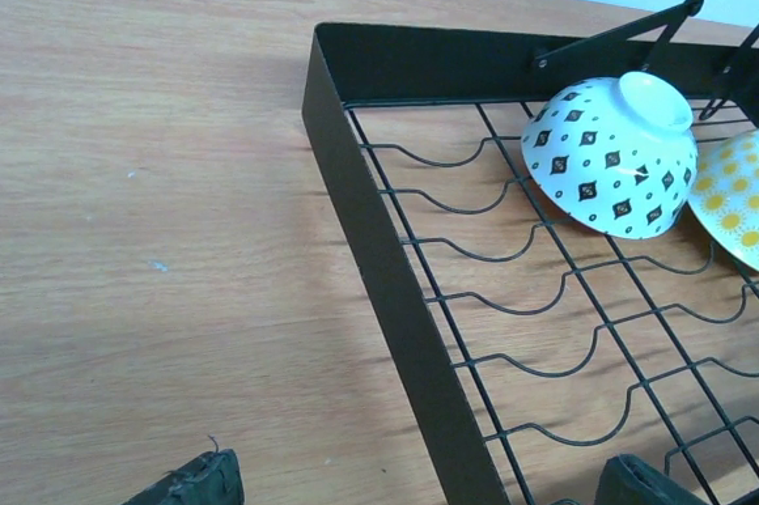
Q: State whether the patterned bowl near [609, 151] appears to the left or right of the gripper in the photo.
A: right
Q: what's the camera-frame offset from the patterned bowl near [609, 151] to the black dish rack near [368, 69] (left/right, up/down, forward/back)? Measure in inches. Positive means right and up and forward.
A: -5.4, +1.9, +0.3
